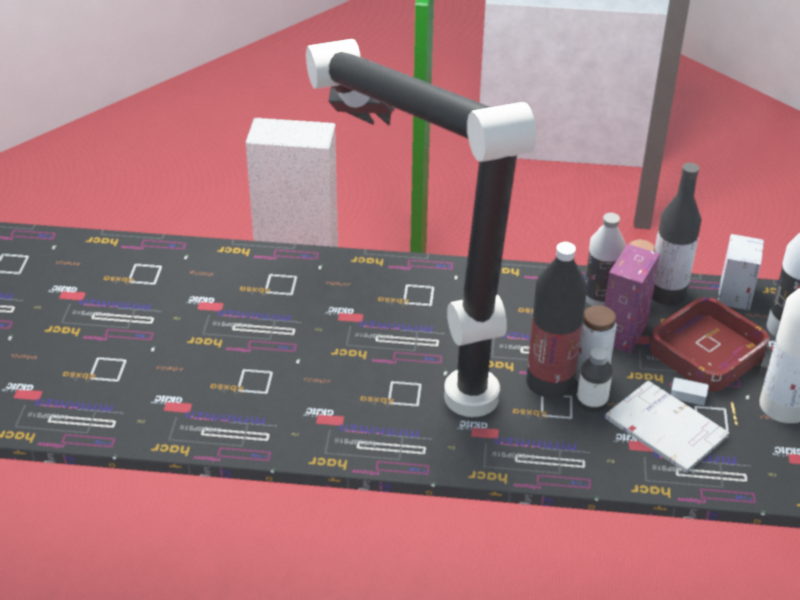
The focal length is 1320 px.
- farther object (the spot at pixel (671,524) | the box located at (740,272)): spot at pixel (671,524)
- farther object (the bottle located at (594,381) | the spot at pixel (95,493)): spot at pixel (95,493)
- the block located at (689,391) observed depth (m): 2.35
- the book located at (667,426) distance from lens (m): 2.30
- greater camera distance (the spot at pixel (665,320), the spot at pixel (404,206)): spot at pixel (404,206)
